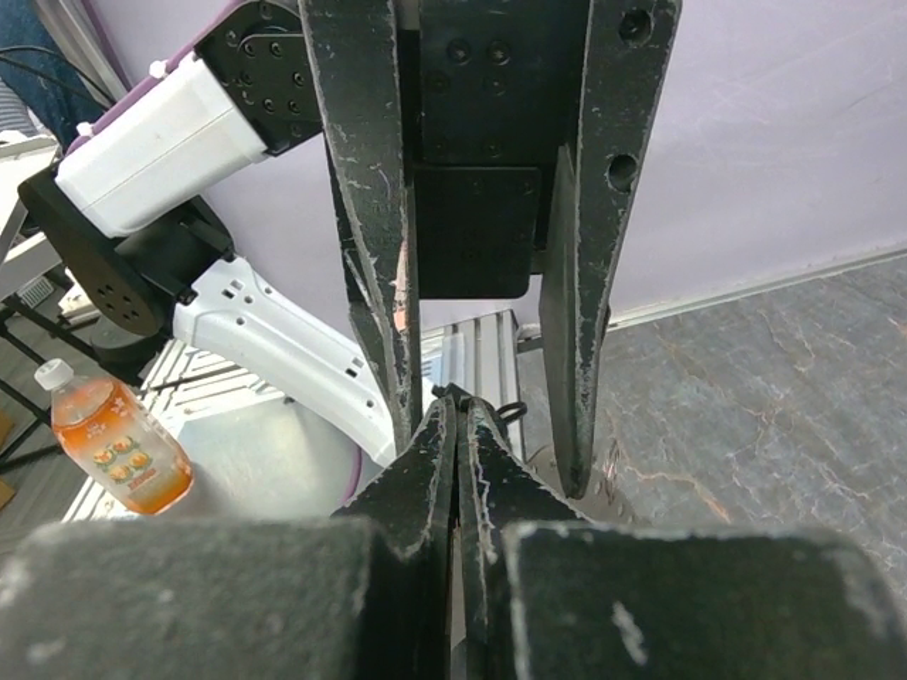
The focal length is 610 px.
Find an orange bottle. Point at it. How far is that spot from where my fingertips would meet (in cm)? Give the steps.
Where the fingertips would meet: pixel (458, 411), depth ≈ 15.0 cm
Orange bottle: pixel (119, 445), depth ≈ 64.0 cm
Ahead = object depth - fingertip depth = 64.0 - 15.0 = 49.0 cm
Right of the fingertips ≈ -36.1 cm
Down from the fingertips ≈ 9.2 cm
Straight-line distance = √(ahead² + right² + down²) = √(49.0² + (-36.1)² + 9.2²) = 61.6 cm
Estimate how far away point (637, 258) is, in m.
0.734
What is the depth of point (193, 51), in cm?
27.0
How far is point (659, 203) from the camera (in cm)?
68.7
